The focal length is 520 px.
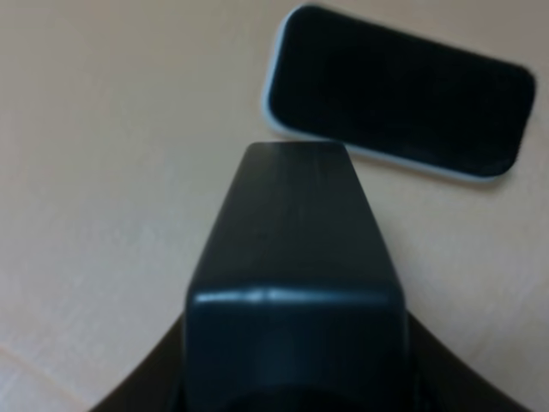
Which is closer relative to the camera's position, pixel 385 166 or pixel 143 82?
pixel 143 82

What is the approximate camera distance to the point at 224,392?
3.07 inches

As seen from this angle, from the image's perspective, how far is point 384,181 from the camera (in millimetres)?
280

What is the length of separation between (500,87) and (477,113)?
16 mm

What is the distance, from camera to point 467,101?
0.816 ft

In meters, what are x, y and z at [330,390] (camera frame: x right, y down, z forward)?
(0.008, 0.027, 0.077)

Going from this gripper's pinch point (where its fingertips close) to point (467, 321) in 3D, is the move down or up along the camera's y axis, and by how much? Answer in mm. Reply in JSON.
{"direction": "down", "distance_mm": 35}

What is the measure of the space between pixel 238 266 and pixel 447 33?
234 mm

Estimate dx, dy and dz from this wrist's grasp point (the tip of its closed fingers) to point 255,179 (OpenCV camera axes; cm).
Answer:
(-0.8, -3.6, 0.6)

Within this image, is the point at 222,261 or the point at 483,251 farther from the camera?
the point at 483,251

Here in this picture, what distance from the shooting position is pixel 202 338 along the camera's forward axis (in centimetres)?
7.7

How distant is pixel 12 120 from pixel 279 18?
0.455ft

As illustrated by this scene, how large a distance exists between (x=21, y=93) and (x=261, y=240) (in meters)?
0.210

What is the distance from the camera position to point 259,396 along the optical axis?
7.7cm

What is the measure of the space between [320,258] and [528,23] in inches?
9.94

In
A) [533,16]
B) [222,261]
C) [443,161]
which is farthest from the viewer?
[533,16]

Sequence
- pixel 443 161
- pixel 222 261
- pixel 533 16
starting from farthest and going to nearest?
pixel 533 16 → pixel 443 161 → pixel 222 261

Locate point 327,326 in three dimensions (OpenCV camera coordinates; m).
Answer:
(0.007, 0.017, 0.076)

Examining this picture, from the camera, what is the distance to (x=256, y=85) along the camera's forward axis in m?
0.265

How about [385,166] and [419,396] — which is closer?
[419,396]

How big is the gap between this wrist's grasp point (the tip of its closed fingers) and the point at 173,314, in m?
0.169

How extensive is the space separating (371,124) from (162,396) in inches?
7.45

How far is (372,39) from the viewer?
240 mm

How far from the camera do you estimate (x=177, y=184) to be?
0.268 meters

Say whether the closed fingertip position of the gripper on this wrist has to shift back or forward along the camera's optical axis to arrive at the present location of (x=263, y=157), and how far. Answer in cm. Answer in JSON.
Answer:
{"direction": "forward", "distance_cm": 2.8}

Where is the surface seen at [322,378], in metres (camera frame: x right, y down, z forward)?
(0.007, 0.025, 0.077)

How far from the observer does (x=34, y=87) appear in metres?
0.253
